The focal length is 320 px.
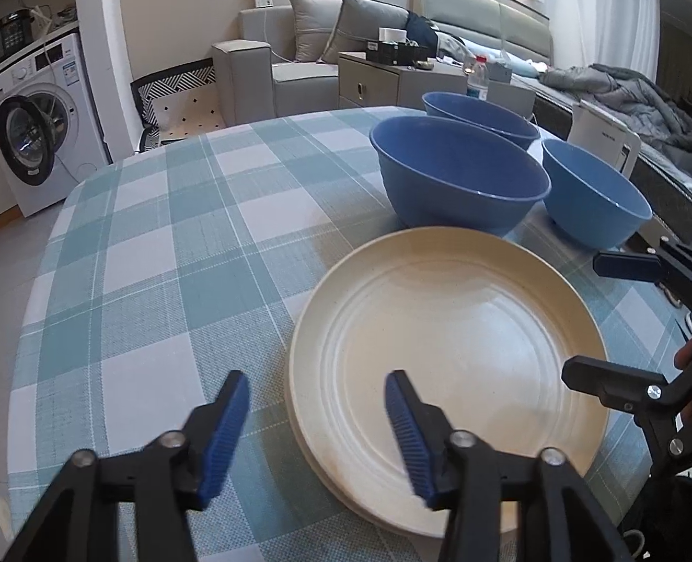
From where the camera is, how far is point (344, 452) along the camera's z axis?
0.476 ft

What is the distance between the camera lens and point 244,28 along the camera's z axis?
136.9 cm

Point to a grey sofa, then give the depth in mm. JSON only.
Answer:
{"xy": [299, 51], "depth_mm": 1497}

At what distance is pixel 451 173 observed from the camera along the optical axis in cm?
32.8

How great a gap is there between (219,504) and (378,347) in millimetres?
133

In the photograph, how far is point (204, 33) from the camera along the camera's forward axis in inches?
53.51

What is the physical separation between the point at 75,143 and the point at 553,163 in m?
1.750

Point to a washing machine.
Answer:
(37, 119)

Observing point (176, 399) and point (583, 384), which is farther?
point (176, 399)

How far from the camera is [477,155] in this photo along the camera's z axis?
1.028ft

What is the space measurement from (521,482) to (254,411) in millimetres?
154

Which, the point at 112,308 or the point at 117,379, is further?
the point at 112,308

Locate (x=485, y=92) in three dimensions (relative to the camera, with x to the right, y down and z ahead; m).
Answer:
(0.431, -0.568, 0.781)

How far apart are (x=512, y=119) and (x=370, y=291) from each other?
39.1cm

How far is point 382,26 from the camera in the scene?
4.276 feet

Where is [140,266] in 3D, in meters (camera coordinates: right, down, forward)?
(-0.189, -0.015, 0.253)

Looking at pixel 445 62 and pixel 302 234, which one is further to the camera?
pixel 445 62

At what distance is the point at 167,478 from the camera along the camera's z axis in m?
0.055

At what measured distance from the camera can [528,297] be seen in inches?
8.39

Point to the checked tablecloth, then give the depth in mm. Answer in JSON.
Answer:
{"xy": [163, 260], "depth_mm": 259}

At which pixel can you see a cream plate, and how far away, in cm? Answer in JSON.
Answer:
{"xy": [450, 360], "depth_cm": 19.4}

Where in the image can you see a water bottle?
[476, 85]
